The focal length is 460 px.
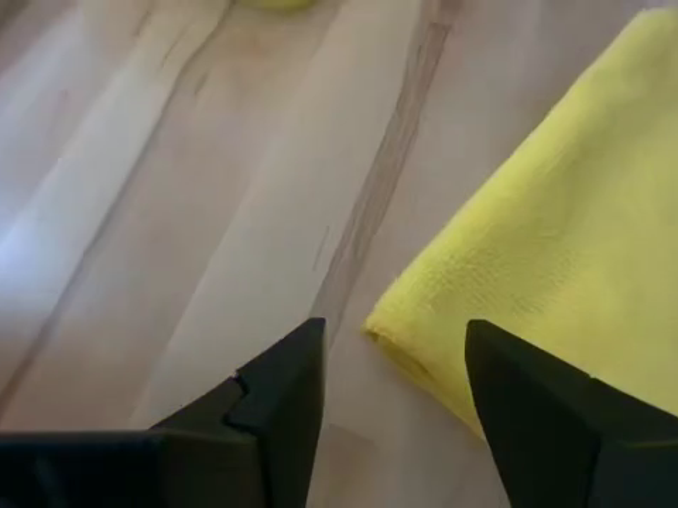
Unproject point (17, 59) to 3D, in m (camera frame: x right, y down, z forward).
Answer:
(-0.157, -0.095, 0.228)

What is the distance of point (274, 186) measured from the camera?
18.1 centimetres

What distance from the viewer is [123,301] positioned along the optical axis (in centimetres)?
17.0

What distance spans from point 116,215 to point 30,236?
36 mm

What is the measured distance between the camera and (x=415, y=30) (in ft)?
0.67

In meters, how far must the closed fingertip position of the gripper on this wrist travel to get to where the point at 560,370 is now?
0.04

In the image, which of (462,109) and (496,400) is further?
(462,109)

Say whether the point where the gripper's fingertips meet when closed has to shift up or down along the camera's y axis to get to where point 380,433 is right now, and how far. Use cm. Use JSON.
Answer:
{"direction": "down", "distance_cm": 3.6}

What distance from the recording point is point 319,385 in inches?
3.70

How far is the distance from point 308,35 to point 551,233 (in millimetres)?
141

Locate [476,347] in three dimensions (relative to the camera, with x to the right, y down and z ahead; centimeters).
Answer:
(2.9, 2.0, 9.6)

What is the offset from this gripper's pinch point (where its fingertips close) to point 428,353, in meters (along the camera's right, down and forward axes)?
(0.011, 0.008, 0.020)

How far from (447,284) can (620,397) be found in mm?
71

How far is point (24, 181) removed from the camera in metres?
0.20

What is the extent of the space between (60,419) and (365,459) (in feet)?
0.34

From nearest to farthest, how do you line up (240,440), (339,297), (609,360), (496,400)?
(240,440)
(496,400)
(609,360)
(339,297)

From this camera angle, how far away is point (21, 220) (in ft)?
0.62

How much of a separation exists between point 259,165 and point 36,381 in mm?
112

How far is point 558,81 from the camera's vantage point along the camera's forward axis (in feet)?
0.60

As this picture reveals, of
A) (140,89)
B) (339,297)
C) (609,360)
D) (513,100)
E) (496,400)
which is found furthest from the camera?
(140,89)

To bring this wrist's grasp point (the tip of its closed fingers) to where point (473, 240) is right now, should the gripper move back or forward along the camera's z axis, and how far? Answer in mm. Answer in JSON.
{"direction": "forward", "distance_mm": 30}

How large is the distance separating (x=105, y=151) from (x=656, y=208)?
0.21 m

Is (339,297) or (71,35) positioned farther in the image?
(71,35)

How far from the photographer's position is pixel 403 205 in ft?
0.56

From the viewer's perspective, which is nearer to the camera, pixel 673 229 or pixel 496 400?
pixel 496 400

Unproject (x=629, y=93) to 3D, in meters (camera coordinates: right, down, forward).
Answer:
(0.103, -0.057, 0.158)

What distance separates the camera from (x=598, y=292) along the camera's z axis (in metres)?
0.14
